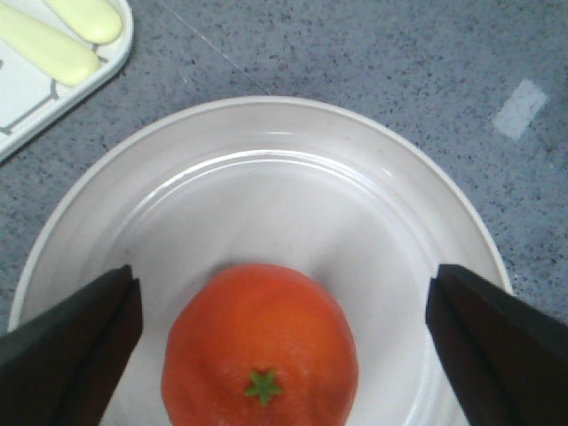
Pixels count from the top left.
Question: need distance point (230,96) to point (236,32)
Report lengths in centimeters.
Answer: Approximately 3.9 centimeters

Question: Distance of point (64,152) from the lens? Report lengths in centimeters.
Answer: Approximately 20.6 centimeters

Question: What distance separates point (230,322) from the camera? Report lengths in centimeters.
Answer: Approximately 13.9 centimeters

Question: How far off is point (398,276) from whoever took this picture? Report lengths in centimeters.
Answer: Approximately 21.1 centimeters

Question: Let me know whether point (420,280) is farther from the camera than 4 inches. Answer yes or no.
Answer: Yes

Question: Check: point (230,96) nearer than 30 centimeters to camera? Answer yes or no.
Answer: Yes

